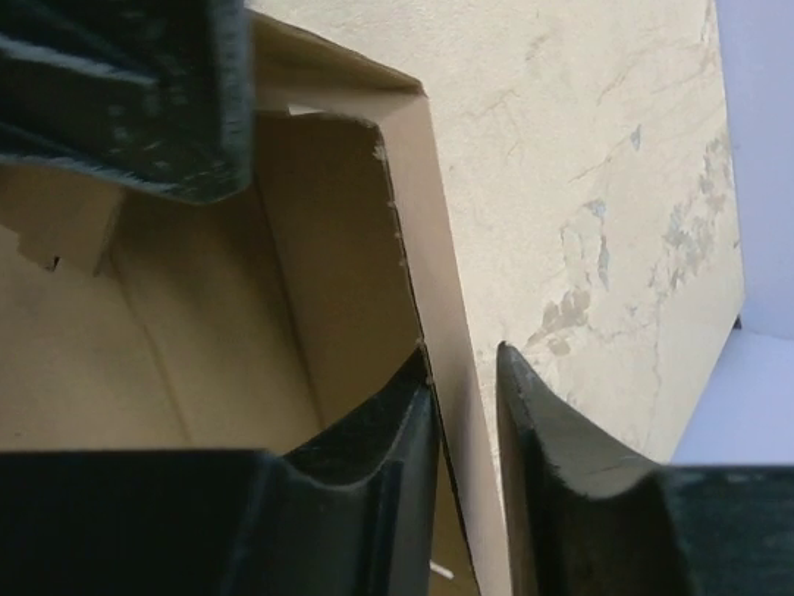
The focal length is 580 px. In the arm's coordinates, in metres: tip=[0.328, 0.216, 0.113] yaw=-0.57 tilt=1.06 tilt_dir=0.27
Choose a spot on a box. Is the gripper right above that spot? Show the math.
Box: at (241, 320)
Where the gripper would land: (263, 306)
Offset right in the image ≈ -0.009 m
Offset up in the image ≈ -0.005 m
Image right, in the arm's axes = (cos(yaw), sin(yaw)) = (cos(-0.57), sin(-0.57)) = (0.842, -0.540)
Image up, in the arm's axes = (-sin(yaw), cos(yaw)) = (0.540, 0.842)
Move = offset right × image right + offset up × image up = -0.009 × (0.842, -0.540) + (-0.005) × (0.540, 0.842) = (-0.010, 0.001) m
Goal = tip + move = (0.328, 0.216) + (-0.010, 0.001) = (0.318, 0.217) m
Distance to move = √((-0.010)² + 0.001²) = 0.010 m
Lined up (within 0.02 m)? 0.010 < 0.02, so yes
